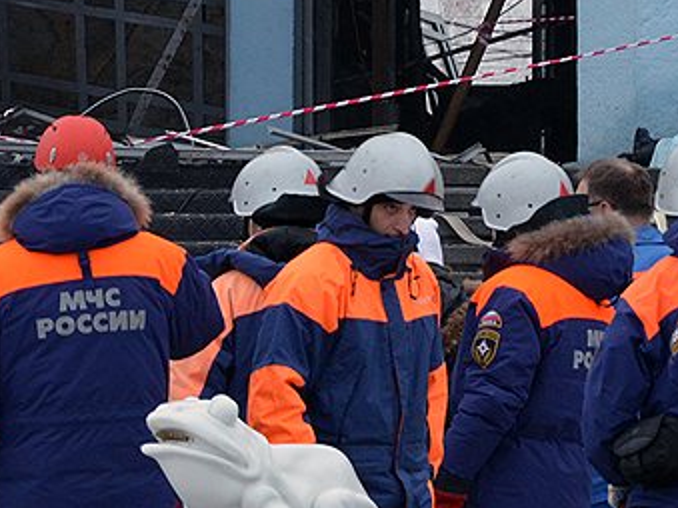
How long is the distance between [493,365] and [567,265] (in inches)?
18.7

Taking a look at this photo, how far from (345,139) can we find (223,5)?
463 centimetres

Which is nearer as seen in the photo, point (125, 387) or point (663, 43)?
point (125, 387)

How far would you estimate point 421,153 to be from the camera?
19297mm

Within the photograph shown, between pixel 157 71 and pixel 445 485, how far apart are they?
2854 cm

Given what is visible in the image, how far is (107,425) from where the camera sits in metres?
19.1

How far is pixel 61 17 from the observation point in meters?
50.0

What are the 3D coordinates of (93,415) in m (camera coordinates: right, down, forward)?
(-0.65, 0.42, 19.06)

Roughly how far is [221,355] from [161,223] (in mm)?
14133

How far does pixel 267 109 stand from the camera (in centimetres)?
4602

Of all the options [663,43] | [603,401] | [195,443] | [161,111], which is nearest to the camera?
[195,443]

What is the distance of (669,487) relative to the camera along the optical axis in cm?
1869

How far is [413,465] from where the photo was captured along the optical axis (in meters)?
19.4

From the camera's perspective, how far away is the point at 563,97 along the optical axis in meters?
53.8

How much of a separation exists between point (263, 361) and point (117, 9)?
3057cm

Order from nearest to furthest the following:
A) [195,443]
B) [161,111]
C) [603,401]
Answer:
[195,443], [603,401], [161,111]

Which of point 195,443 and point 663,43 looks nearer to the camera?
point 195,443

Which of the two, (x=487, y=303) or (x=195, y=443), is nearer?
(x=195, y=443)

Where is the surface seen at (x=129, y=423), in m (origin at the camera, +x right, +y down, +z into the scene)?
(-0.55, 0.45, 19.14)

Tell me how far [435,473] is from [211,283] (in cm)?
82

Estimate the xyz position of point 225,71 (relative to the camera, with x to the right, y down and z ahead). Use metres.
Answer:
(-0.77, -1.24, 49.17)

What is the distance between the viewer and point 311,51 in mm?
47018

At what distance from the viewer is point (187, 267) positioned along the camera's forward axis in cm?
1953
